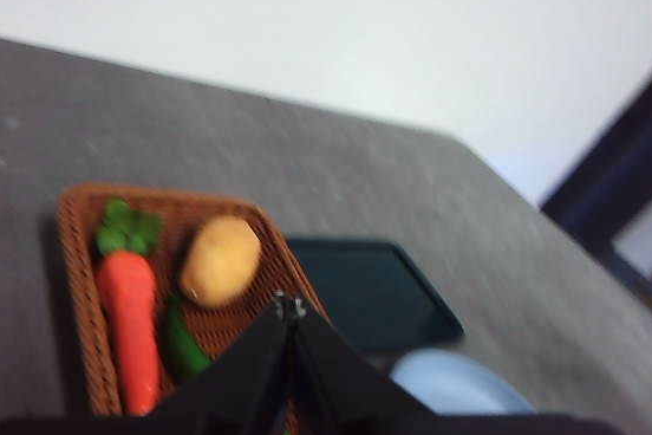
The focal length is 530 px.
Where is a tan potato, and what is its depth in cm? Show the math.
Position in the image: (220, 260)
Edges: (203, 306), (241, 218)
Size in pixels = √((241 − 203)² + (306 − 218)²) = 96 px
Physical size ≈ 8.5 cm
Distance = focal length × physical size ÷ size in pixels = 530 × 8.5 ÷ 96 = 46.9 cm
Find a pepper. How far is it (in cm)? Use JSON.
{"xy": [182, 341], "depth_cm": 39.1}
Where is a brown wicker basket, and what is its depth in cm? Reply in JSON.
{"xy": [76, 276], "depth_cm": 36.3}
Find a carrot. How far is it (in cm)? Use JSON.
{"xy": [129, 320], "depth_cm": 37.8}
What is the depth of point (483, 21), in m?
1.03
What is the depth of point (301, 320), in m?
0.11
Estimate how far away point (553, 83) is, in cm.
127.0
